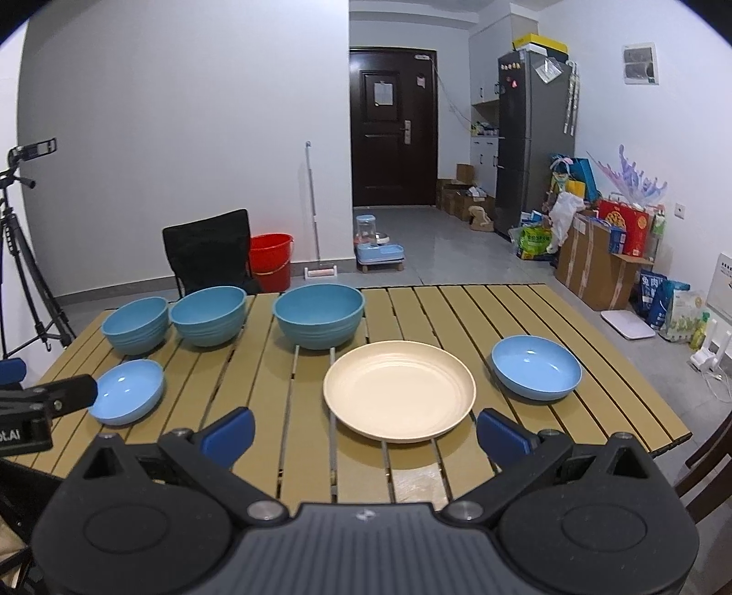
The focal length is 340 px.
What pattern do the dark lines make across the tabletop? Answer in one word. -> Stripes
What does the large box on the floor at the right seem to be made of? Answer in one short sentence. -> It seems to be made of cardboard.
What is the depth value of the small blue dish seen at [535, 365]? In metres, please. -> 0.48
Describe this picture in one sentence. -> Several blue bowls and a cream plate sit on a table in a white-walled room, with dark gripper parts in the foreground and a dark door at the back.
